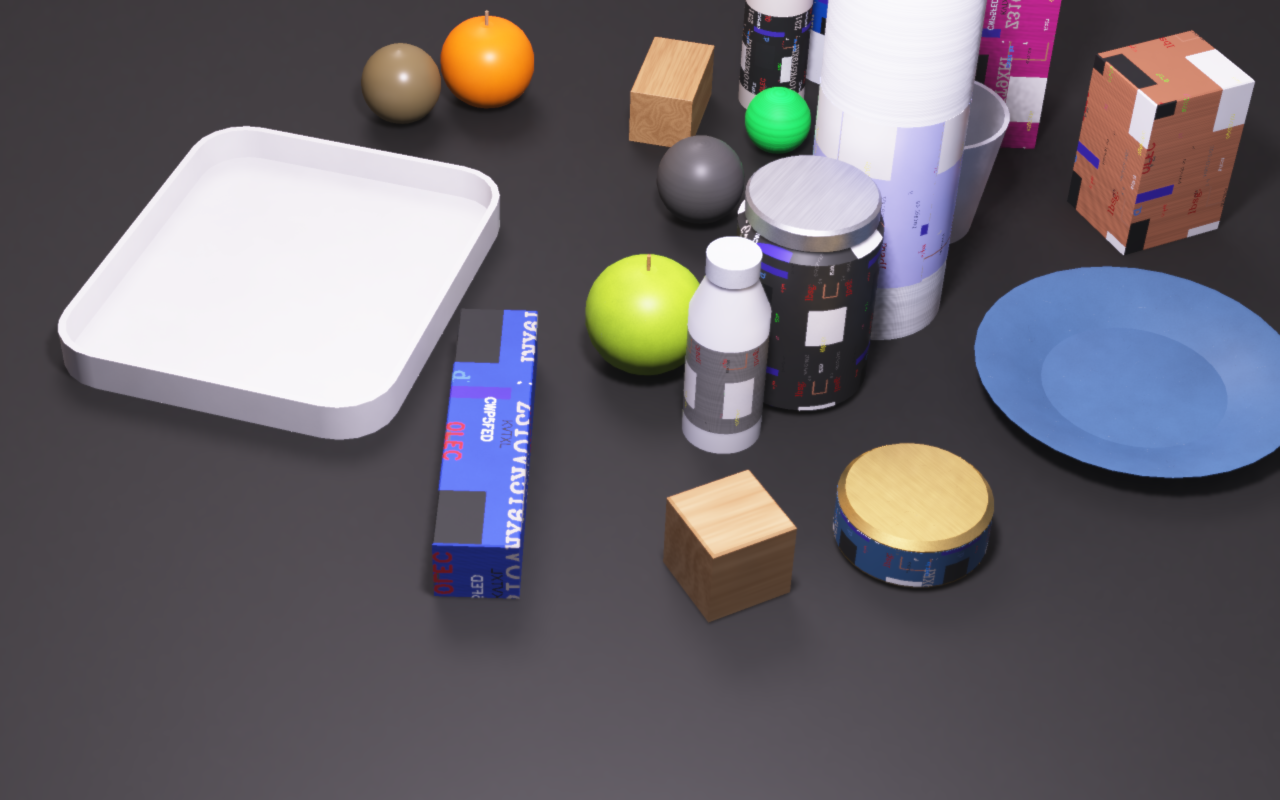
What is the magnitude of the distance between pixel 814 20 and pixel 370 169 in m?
0.331

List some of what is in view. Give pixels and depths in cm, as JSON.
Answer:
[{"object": "can", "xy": [913, 515], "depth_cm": 116.2}, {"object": "ball", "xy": [700, 179], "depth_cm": 137.4}]

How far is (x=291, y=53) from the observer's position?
1.553 metres

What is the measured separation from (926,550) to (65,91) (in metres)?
0.719

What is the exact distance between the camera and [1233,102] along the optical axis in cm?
135.6

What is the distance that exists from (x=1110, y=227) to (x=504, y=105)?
42.2 centimetres

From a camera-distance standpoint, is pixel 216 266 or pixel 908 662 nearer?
pixel 908 662

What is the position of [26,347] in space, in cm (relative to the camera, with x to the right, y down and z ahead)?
(-36.6, -3.1, 129.8)

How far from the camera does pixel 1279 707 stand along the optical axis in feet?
3.654

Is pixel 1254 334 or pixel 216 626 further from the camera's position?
pixel 1254 334

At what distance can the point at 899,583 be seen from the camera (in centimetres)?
116.4

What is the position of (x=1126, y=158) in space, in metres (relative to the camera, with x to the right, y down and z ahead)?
(0.306, -0.152, 1.370)

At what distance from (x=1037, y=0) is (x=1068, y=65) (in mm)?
169

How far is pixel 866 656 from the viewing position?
3.711 ft

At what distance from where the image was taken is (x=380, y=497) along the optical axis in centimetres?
121.0

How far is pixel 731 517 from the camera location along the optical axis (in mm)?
1134

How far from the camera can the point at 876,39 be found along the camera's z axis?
3.923 feet
